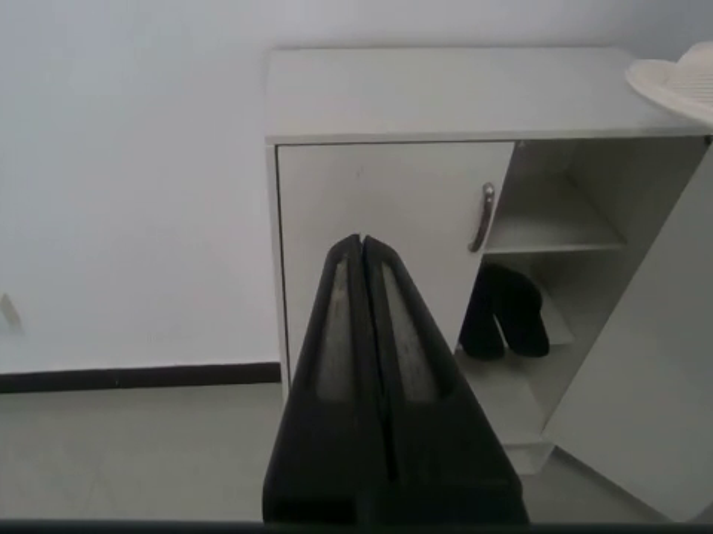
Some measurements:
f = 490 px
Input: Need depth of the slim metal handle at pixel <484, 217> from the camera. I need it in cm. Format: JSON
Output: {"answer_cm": 61.9}
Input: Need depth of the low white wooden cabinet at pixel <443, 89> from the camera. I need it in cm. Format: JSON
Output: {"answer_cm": 64.7}
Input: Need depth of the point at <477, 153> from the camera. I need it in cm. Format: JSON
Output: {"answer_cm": 57.4}
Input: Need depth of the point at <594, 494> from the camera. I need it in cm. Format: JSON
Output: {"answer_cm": 116.4}
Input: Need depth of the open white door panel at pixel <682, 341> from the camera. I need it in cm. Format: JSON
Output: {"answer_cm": 78.5}
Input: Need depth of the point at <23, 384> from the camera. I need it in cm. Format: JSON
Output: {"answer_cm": 119.3}
